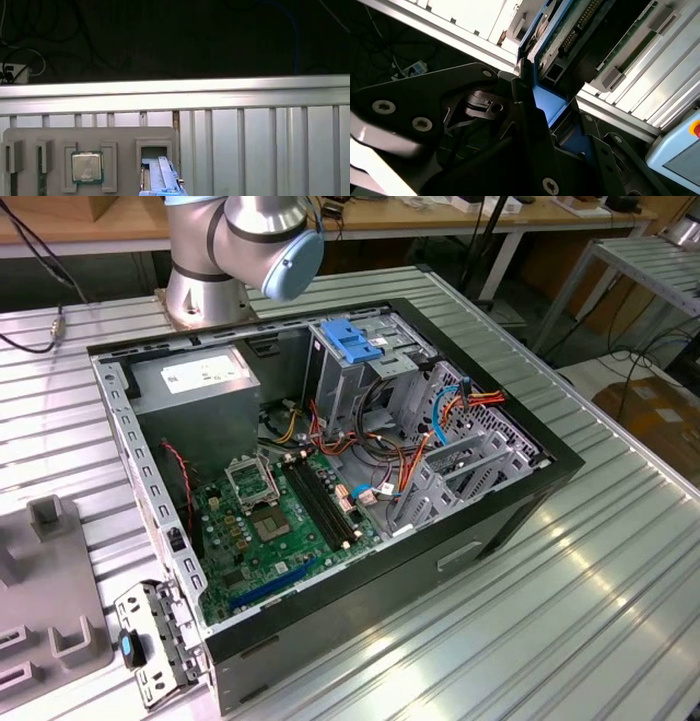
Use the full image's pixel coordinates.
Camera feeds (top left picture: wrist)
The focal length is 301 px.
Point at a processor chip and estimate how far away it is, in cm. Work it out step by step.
Pixel: (87, 167)
Endpoints: (87, 151), (87, 183)
Apparent size = 183 − 151 = 32 px
Actual size ≈ 3.7 cm
Depth = focal length × actual size ÷ apparent size = 301 × 3.7 ÷ 32 = 34.8 cm
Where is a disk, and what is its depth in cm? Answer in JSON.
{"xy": [160, 179], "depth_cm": 18.8}
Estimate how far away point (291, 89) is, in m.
0.368
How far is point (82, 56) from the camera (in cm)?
119.1
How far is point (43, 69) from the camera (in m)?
1.190
